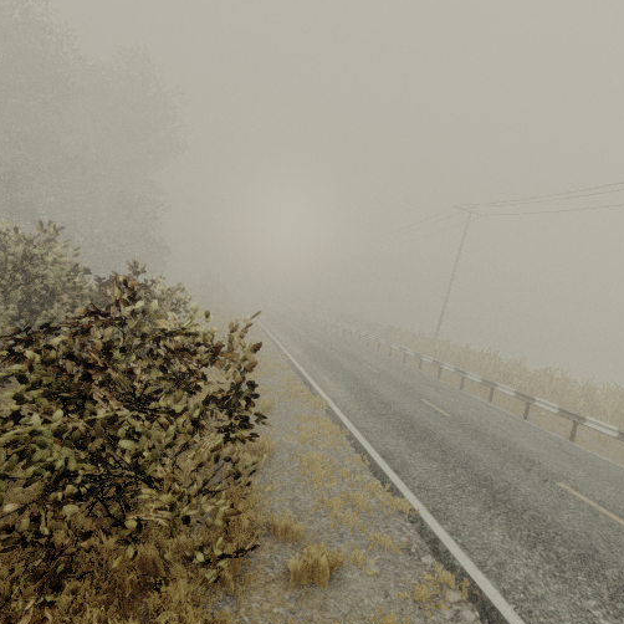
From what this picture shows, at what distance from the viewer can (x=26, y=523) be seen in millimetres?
3098

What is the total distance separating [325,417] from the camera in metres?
10.5

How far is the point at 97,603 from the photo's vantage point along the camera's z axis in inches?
143

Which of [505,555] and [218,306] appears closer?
[505,555]

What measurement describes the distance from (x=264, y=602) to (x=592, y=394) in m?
17.6

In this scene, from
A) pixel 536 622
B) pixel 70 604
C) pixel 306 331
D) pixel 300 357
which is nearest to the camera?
pixel 70 604

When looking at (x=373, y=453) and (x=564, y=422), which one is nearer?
(x=373, y=453)

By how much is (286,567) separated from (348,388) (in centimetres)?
916

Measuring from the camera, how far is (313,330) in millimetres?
32865

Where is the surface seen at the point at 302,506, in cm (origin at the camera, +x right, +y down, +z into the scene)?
(-13, 300, 596)

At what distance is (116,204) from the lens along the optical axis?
3132 centimetres

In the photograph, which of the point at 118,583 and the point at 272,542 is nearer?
the point at 118,583

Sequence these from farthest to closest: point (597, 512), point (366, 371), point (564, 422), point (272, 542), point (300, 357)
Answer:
point (300, 357), point (366, 371), point (564, 422), point (597, 512), point (272, 542)

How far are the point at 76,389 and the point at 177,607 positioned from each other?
2181 mm

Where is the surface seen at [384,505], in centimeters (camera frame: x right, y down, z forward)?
(120, 318, 630)

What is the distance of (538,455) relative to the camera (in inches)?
370

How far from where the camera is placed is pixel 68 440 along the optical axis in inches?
136

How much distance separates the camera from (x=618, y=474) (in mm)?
9127

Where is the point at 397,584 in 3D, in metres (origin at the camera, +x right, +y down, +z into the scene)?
(1.02, 3.26, 4.53)

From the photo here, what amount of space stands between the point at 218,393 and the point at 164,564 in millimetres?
2040

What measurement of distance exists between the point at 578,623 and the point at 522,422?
32.8 ft

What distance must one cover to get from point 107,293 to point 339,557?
21.9ft
